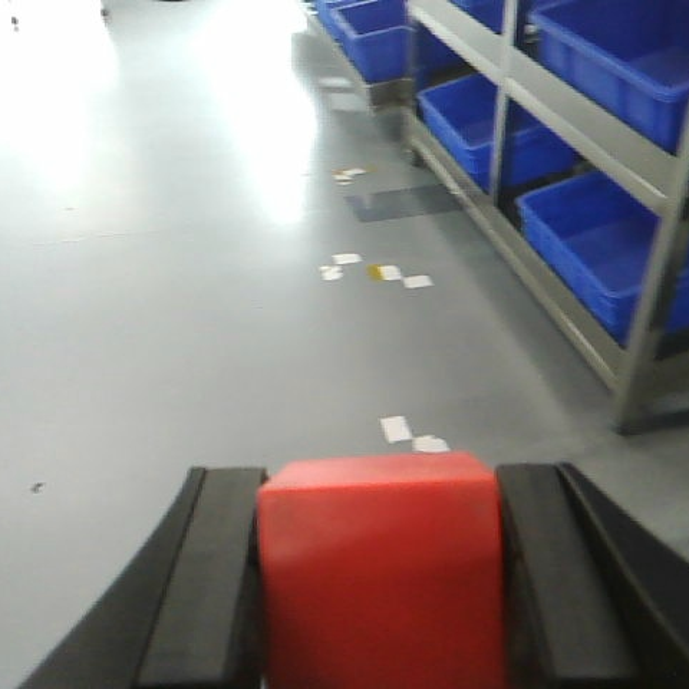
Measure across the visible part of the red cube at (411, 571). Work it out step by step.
Actual size ≈ 3.3 cm
Edges: (263, 576), (501, 569)
Apparent size = √((501 − 263)² + (576 − 569)²) = 238 px
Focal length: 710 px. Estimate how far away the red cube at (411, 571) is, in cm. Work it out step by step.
Distance = focal length × actual size / apparent size = 710 × 3.3 / 238 = 9.8 cm
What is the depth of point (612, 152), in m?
1.305
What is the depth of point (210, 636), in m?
0.077
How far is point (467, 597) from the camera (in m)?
0.099
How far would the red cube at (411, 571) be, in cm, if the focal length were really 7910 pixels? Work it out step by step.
Distance = focal length × actual size / apparent size = 7910 × 3.3 / 238 = 109.7 cm
